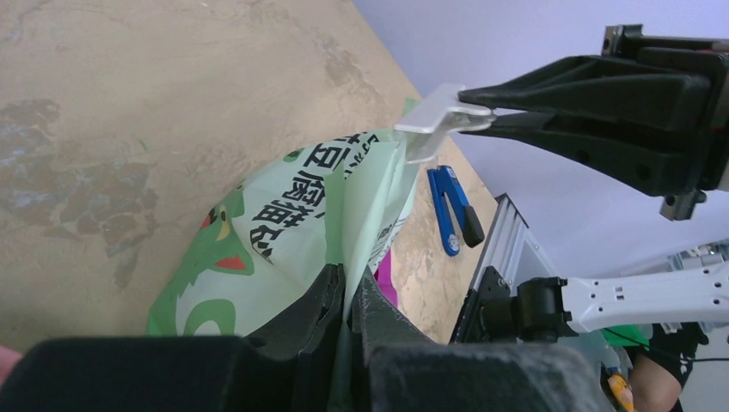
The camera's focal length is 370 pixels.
Let me know the depth of the surface at <99, 191>. Tell me briefly.
=> In camera coordinates, the surface at <99, 191> has a depth of 31.4 centimeters.
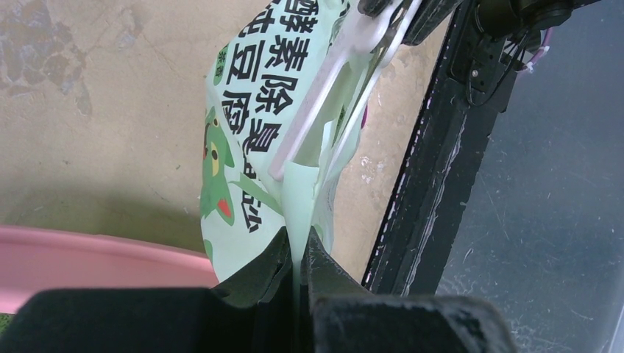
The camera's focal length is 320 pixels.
Let me know the depth of the surface at <383, 154>. Tell me briefly.
=> In camera coordinates, the surface at <383, 154> has a depth of 42.1 centimeters.
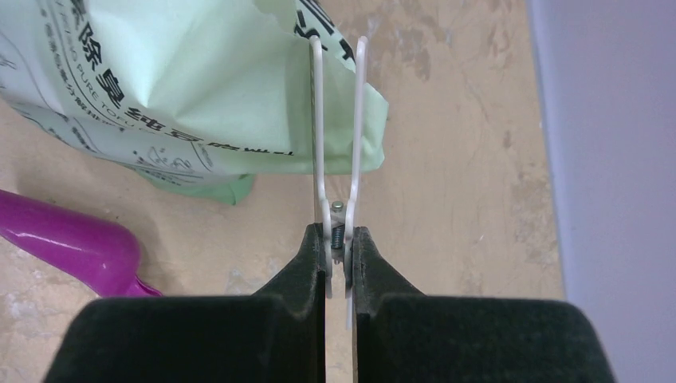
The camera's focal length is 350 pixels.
Let me know the depth of the surface at <175, 53>. Tell me briefly.
=> In camera coordinates, the surface at <175, 53> has a depth of 10.6 centimeters.
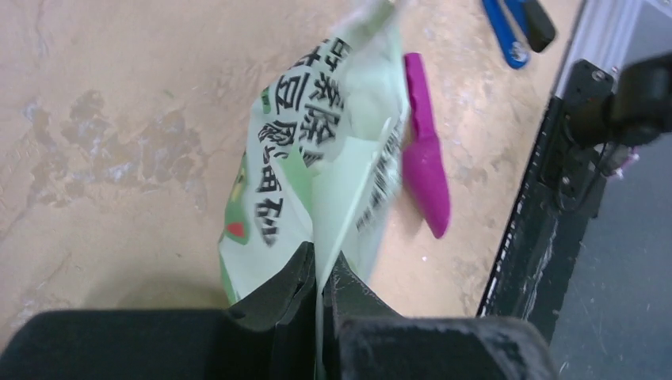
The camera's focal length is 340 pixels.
Let me know the depth of the surface at <644, 336>. Tell me briefly.
=> In camera coordinates, the surface at <644, 336> has a depth of 49.3 centimeters.
